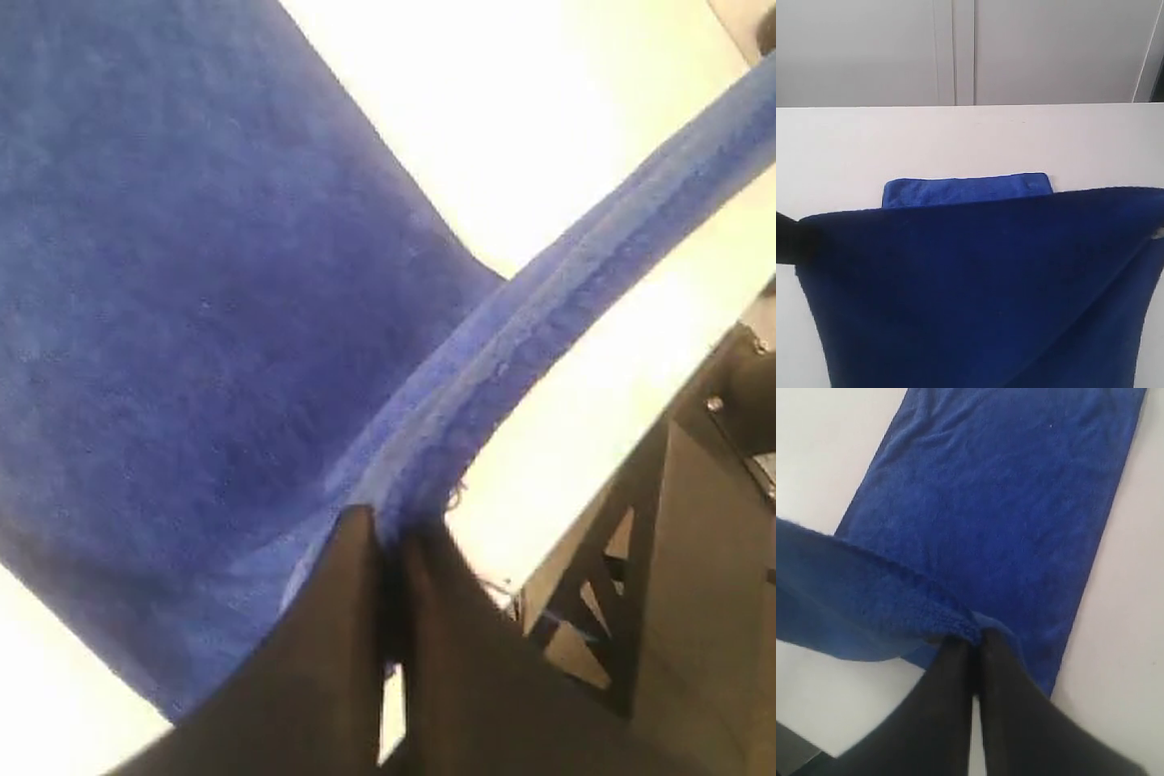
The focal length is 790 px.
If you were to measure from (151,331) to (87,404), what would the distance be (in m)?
0.04

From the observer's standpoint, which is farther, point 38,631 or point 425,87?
point 425,87

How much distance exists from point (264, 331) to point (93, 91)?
13.8cm

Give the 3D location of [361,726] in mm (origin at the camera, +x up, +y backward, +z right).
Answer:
(-28, -68, -2)

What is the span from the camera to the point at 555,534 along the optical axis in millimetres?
440

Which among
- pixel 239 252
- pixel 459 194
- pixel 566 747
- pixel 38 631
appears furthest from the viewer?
pixel 459 194

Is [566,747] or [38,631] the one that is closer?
[566,747]

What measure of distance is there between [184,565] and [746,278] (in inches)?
17.65

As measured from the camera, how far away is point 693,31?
2.179 ft

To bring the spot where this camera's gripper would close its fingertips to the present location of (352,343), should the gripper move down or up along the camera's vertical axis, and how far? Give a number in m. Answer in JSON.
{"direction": "up", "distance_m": 0.049}

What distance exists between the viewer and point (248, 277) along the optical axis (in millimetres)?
390

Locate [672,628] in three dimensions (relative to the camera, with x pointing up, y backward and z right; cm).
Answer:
(-14.2, -48.7, 17.0)

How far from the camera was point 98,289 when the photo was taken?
13.90 inches

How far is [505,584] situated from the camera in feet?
1.36

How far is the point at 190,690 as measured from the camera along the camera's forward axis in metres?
0.33

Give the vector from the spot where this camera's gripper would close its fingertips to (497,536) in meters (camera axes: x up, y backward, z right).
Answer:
(-0.051, -0.302, 0.057)

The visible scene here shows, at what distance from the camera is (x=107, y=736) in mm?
316

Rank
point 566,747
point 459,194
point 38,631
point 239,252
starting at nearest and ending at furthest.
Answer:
point 566,747
point 38,631
point 239,252
point 459,194

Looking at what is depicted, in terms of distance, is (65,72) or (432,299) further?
(432,299)

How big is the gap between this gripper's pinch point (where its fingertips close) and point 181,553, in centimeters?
23.9

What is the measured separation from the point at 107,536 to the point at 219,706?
0.28 m

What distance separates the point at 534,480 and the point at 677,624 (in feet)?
0.44

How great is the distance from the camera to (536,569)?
430 millimetres

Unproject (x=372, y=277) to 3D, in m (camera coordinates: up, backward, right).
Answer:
(0.060, -0.424, -0.008)

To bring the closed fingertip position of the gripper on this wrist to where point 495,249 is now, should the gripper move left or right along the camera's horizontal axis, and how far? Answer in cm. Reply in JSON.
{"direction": "right", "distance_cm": 6.5}

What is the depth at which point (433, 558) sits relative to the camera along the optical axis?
0.10 meters
